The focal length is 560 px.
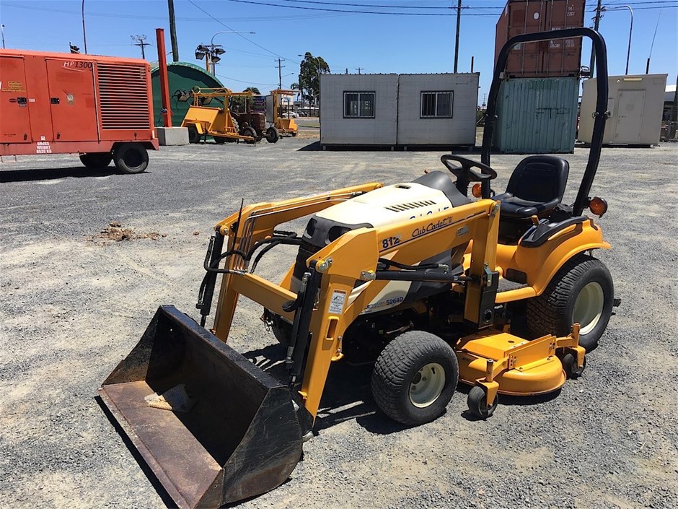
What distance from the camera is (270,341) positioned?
181 inches

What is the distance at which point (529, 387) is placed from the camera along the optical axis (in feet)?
11.7

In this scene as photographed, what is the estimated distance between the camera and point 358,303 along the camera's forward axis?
124 inches

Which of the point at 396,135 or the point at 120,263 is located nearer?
the point at 120,263

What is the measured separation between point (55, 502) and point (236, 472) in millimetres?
925

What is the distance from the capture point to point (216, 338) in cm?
327

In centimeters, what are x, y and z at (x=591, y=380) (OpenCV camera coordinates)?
(180, 89, 395)

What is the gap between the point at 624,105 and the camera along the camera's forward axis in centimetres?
2505

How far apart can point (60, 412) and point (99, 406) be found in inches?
9.0

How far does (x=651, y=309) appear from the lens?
17.4ft

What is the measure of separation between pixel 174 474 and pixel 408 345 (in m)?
1.41

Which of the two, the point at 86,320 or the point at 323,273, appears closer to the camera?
the point at 323,273

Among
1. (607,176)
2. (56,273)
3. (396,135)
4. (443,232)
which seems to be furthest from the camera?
(396,135)

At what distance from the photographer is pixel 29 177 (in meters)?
14.1

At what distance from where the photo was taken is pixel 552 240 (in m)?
4.06

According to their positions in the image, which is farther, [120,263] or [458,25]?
[458,25]

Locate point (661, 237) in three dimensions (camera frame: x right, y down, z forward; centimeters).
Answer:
(473, -24, 816)

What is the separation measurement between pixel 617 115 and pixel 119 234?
79.0ft

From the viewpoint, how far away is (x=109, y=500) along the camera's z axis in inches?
105

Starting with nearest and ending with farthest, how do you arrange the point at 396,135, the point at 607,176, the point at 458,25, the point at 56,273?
the point at 56,273
the point at 607,176
the point at 396,135
the point at 458,25

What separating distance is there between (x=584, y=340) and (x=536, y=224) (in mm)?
986

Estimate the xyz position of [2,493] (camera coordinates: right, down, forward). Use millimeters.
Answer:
(-1655, 1174, 2730)

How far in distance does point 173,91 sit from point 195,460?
3017cm
